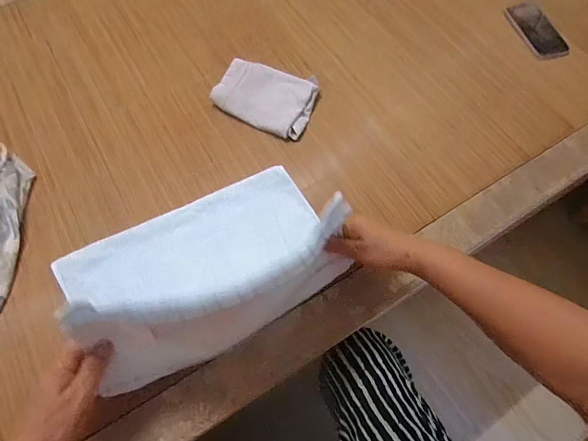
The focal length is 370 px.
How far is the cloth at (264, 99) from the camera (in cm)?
61.8
